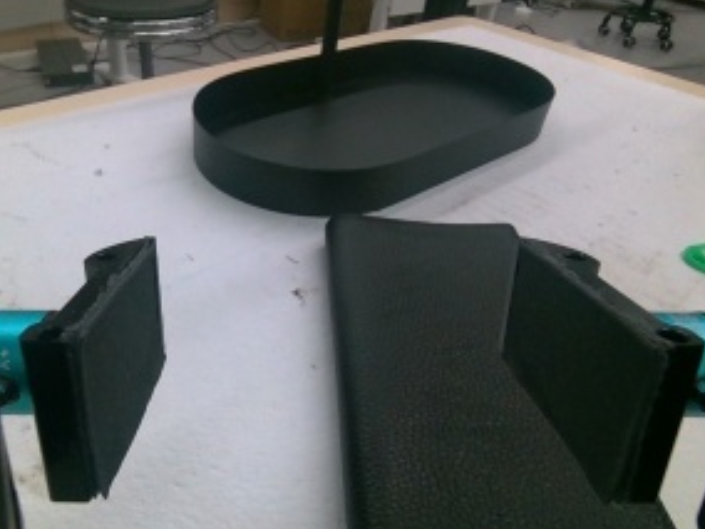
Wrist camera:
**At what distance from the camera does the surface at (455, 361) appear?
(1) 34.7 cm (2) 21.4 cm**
2

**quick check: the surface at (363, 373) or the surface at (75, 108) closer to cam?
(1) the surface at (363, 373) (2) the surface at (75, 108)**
1

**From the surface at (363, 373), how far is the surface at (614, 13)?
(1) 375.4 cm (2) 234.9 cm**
1

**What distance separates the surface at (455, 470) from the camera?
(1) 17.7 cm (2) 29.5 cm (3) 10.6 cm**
1

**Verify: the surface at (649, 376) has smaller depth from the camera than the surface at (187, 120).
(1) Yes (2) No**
1

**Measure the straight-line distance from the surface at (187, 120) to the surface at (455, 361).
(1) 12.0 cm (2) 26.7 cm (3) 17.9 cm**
2

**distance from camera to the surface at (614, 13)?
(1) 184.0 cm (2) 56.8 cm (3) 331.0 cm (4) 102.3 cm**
3

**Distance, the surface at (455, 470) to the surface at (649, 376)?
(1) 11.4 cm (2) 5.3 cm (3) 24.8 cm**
1

